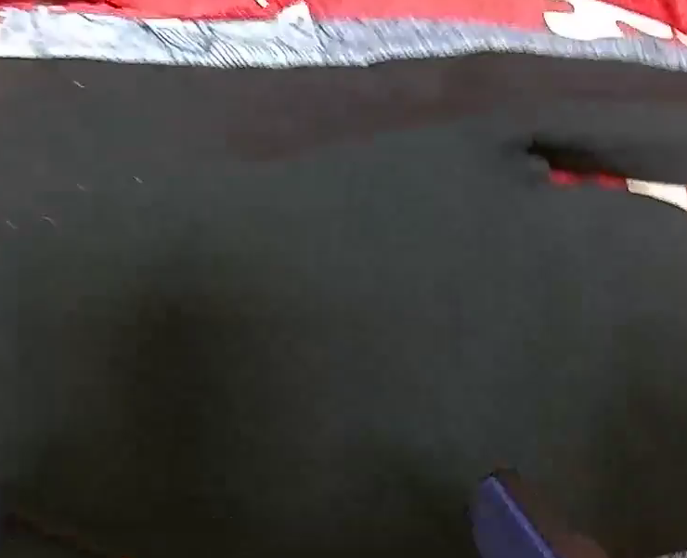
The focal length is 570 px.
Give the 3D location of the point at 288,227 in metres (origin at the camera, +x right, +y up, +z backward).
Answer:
(-0.019, 0.018, -0.194)

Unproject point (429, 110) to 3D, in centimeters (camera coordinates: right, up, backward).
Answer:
(3.9, 7.3, -24.2)

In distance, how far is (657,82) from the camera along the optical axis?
0.288m

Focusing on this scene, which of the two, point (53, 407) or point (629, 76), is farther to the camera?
point (629, 76)

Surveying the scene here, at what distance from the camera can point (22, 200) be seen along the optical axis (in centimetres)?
19.3

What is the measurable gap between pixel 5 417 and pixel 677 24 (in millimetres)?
481

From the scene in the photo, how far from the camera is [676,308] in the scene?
19.0 centimetres

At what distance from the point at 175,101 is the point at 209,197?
63 mm

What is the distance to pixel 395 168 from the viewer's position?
21.5 centimetres

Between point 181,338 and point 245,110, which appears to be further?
point 245,110

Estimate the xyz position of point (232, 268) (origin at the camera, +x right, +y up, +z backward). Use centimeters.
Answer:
(-3.6, 0.3, -18.3)

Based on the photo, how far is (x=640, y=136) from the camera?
0.250 meters

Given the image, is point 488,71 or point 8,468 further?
point 488,71

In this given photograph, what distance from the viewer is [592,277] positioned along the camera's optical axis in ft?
0.632

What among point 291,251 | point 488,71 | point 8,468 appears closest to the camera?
point 8,468

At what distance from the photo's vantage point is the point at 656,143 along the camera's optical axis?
0.250m

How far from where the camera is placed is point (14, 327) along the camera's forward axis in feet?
0.528

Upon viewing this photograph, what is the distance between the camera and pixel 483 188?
0.212 meters

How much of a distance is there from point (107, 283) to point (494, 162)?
0.501 feet

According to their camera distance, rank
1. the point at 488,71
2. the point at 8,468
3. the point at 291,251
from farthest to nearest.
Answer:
1. the point at 488,71
2. the point at 291,251
3. the point at 8,468

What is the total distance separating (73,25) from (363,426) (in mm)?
265

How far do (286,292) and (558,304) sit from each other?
9.2cm

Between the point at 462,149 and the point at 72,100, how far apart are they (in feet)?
0.561
